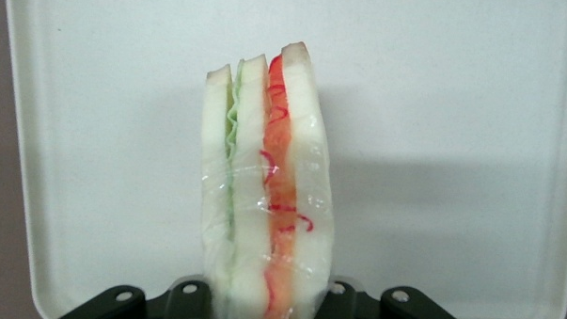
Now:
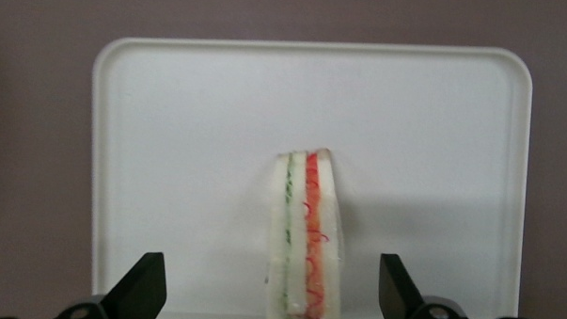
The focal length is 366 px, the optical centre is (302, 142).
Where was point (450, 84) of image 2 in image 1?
[491, 8]
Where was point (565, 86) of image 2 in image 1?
out of view
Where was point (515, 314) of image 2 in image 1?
[564, 307]
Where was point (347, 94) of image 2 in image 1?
[351, 24]
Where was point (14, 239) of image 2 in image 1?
out of view
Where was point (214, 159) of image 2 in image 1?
[177, 114]
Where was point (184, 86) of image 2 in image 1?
[133, 16]
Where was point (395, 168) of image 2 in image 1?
[414, 124]
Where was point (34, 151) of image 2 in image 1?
out of view
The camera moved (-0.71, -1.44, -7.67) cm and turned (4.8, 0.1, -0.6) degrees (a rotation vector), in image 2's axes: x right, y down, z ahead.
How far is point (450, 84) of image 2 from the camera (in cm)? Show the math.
Match in image 1: (491, 8)
Lens distortion: small
With the camera's turn undone = (491, 8) rotated by (-4.8, -0.1, 0.6) degrees = (486, 44)
Shift in y = 44 - 84 = -40 px
Pixels from centre = 44 - 142 = -98 px
Depth = (focal length · move down - pixels from centre · move ahead) / shift = (366 · (-1.44) - (-98) · (-7.67)) / (-40) = (-527.04 - 751.66) / (-40) = -1278.7 / (-40) = 32.0 cm
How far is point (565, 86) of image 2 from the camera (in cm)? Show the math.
Match in image 1: out of view, so can't triangulate
Depth ≈ 31.3 cm
